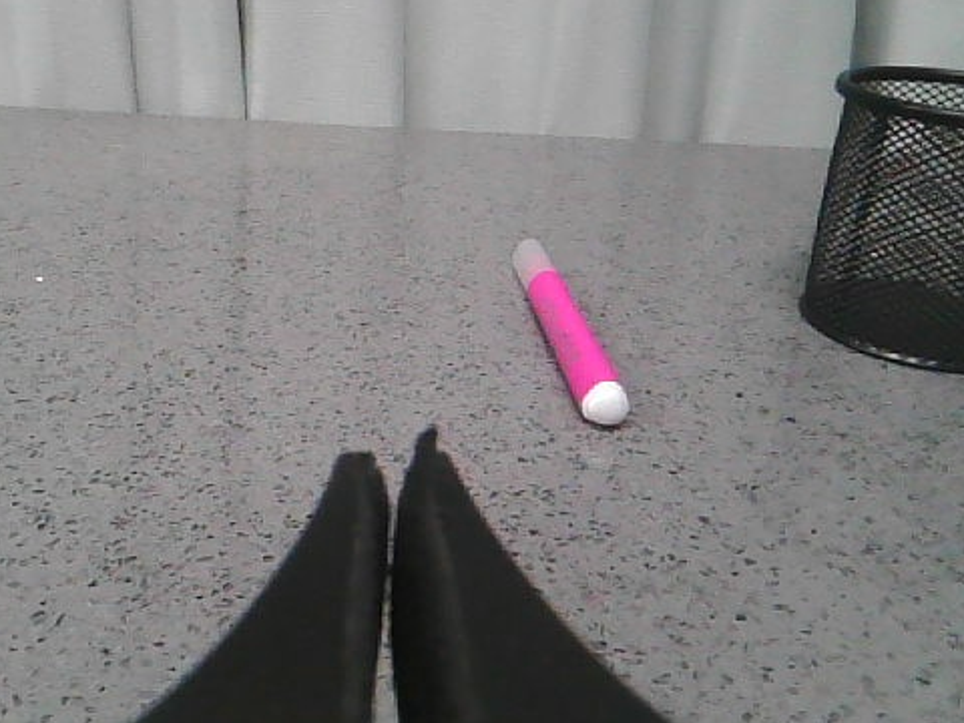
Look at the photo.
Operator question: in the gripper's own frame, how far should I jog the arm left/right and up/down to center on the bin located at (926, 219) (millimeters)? 192 mm right, then 45 mm down
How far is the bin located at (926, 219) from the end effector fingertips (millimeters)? 307 mm
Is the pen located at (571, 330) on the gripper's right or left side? right
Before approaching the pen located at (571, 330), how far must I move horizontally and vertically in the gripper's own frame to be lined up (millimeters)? 66 mm right, then 81 mm down
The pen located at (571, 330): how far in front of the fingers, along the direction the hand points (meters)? 0.219 m
